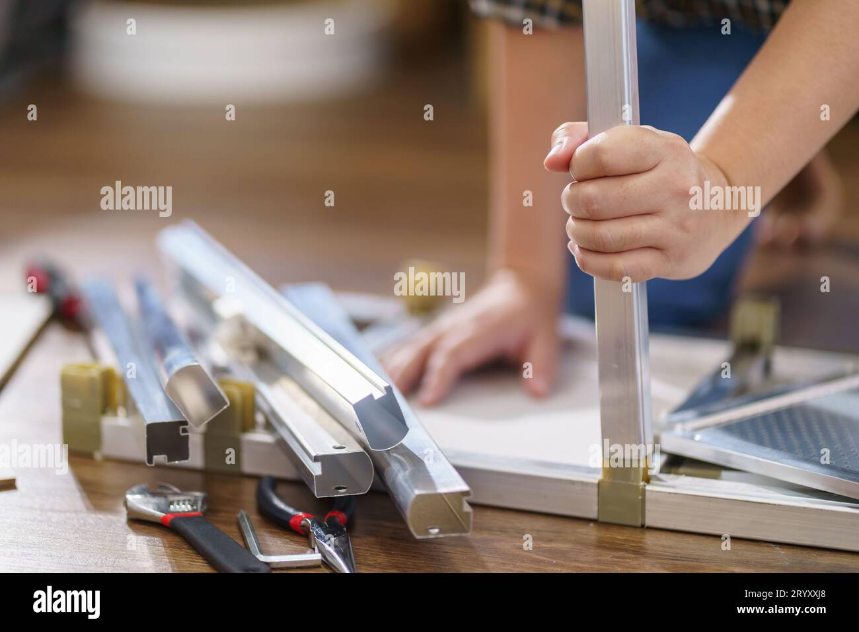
How wide do my fingers need to spread to hold the metal frame located at <292, 339>?
1. 0.013 m 2. 0.030 m 3. 0.020 m 4. 0.046 m
=> 4
Planning a pinch grasp on the metal tube located at <415, 452>: how wide is it?
1. 0.026 m 2. 0.015 m 3. 0.045 m
=> 3
So how far is the metal tube located at <415, 452> from the metal frame located at <292, 339>?
1. 0.262 m 2. 0.174 m
=> 2
